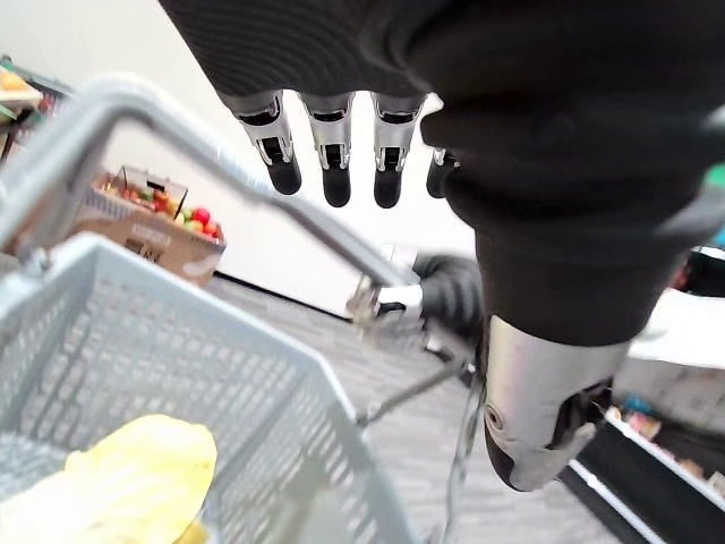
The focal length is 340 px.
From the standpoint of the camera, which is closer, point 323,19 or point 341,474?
point 323,19

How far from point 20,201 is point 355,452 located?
269mm

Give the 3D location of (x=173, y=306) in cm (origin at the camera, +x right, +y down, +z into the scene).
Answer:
(-17.9, 2.3, 30.8)

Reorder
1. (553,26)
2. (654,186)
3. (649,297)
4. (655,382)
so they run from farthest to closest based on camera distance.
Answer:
(655,382) > (649,297) > (654,186) > (553,26)

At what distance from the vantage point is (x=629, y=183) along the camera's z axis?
67 mm

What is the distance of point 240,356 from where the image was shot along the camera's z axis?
13.61 inches

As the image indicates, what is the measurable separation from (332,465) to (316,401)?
0.065 m

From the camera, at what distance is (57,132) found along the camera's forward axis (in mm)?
157

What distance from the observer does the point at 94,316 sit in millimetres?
279

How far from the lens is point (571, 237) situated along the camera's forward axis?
71 millimetres

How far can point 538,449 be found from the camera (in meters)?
0.139

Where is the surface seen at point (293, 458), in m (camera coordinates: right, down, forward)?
(-0.077, 0.174, 0.336)

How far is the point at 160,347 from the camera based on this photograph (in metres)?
0.308

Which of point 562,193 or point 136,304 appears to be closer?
point 562,193

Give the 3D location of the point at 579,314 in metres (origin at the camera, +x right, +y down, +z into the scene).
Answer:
(0.056, 0.009, 0.093)

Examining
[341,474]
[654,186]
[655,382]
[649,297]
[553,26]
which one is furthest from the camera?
[341,474]

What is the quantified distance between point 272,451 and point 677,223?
1.229 ft

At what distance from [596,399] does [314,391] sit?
28.5 centimetres

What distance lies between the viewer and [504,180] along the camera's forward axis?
0.227ft

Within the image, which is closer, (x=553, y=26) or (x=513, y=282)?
(x=553, y=26)

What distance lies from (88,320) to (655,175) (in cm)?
35.7

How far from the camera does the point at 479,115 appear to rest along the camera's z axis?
61mm

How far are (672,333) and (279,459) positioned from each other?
334 millimetres
